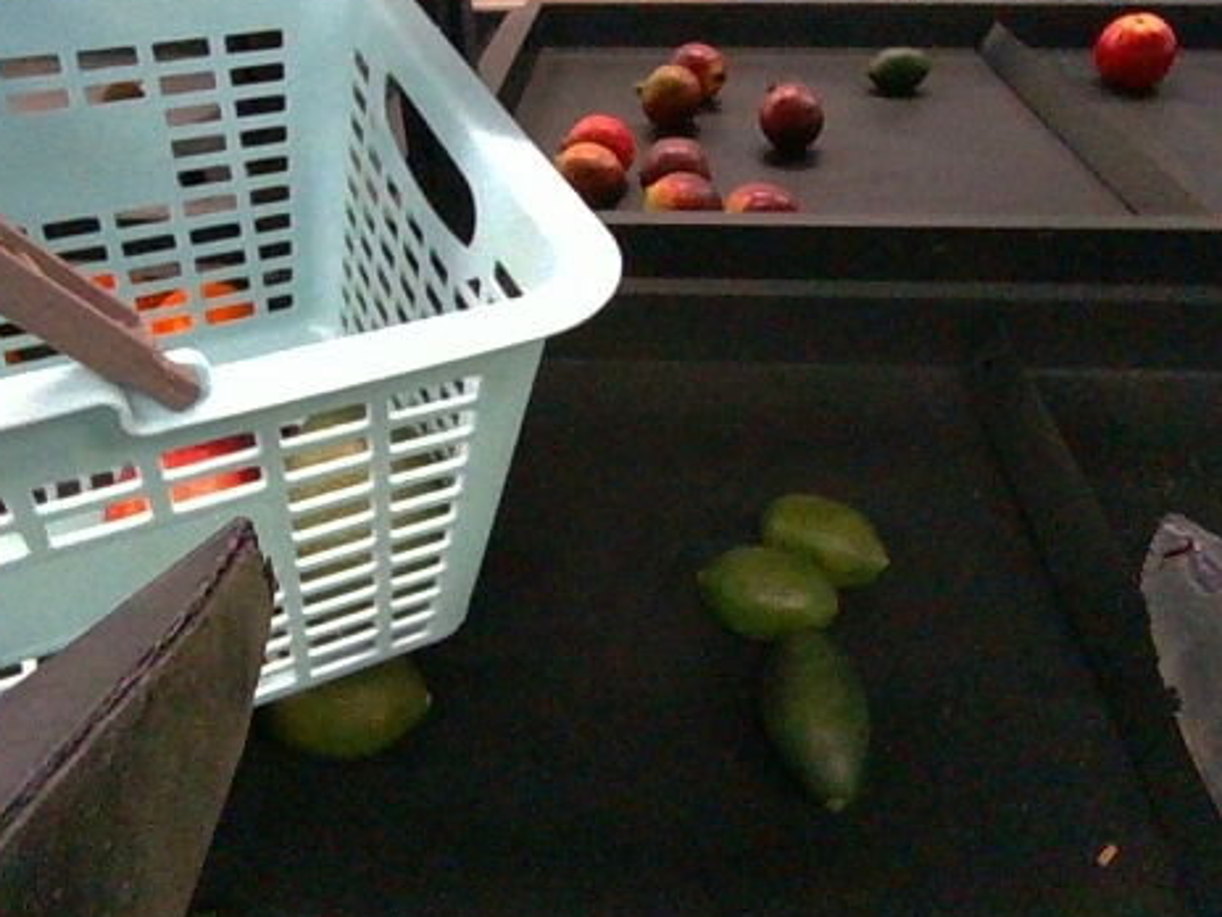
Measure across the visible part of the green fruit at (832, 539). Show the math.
Actual size ≈ 7.8 cm
Opposite edges: (774, 504), (881, 570)
Apparent size = √((881 − 774)² + (570 − 504)²) = 126 px
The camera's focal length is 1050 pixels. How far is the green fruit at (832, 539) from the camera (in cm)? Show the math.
Distance = focal length × actual size / apparent size = 1050 × 7.8 / 126 = 65.0 cm
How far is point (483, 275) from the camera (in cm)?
35.3
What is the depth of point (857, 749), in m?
0.526
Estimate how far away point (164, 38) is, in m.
0.459
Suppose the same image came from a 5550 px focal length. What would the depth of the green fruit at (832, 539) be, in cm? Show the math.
Distance = focal length × actual size / apparent size = 5550 × 7.8 / 126 = 343.6 cm
